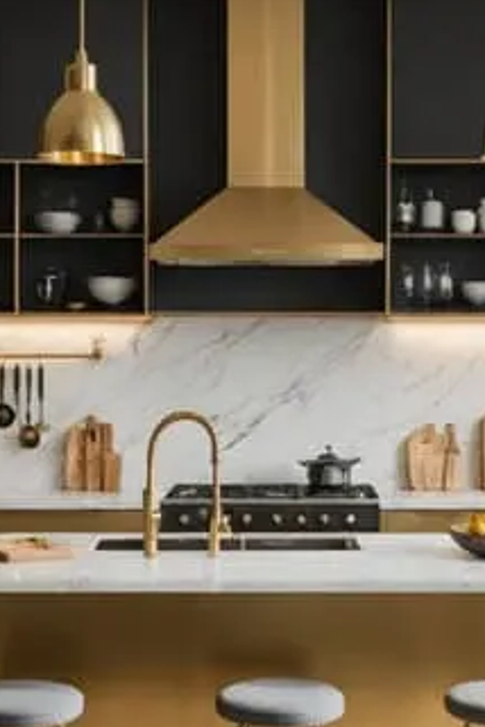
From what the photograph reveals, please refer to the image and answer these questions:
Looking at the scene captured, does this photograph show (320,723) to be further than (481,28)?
No

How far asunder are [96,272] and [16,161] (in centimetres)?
57

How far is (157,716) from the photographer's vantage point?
13.2 ft

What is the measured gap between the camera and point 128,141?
5.86 m

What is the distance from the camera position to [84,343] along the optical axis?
614 cm

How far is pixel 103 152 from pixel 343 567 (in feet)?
4.03

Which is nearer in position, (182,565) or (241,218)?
(182,565)

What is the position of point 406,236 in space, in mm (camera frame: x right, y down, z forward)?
(641, -495, 5806)

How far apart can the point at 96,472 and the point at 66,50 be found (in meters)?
1.69

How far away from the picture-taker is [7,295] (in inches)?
239

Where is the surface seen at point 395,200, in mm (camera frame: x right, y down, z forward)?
(616, -657, 5991)

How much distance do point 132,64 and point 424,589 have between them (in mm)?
2952

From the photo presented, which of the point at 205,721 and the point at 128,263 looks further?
the point at 128,263

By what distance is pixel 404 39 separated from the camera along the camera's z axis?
5865 mm

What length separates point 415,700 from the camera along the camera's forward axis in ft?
13.2

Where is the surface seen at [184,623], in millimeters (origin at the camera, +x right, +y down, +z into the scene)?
(-156, 702, 4031)

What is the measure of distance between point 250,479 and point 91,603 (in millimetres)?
2137

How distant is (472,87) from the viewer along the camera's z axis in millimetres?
5858

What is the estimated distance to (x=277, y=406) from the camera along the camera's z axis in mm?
6131

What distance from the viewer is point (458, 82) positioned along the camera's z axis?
5862 mm

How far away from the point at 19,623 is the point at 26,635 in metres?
0.04
